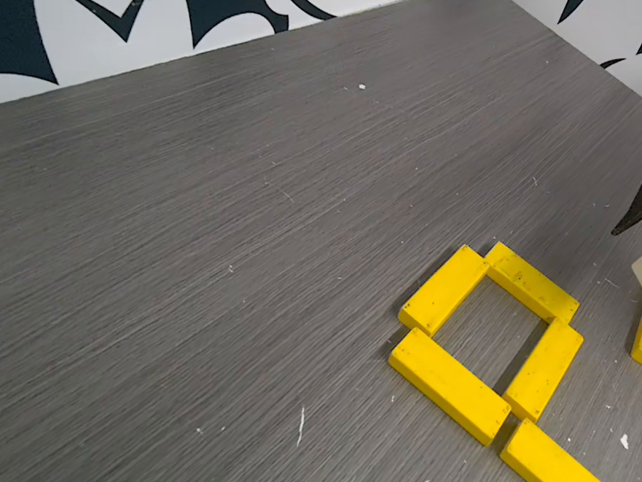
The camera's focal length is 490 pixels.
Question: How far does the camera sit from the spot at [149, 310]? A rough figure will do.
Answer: 36cm

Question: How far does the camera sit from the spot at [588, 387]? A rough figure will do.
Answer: 34cm

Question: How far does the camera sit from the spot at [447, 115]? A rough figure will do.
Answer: 55cm

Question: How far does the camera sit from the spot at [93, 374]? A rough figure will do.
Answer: 33cm

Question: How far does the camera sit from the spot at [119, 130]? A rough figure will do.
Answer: 47cm

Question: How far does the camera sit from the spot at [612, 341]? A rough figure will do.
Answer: 37cm

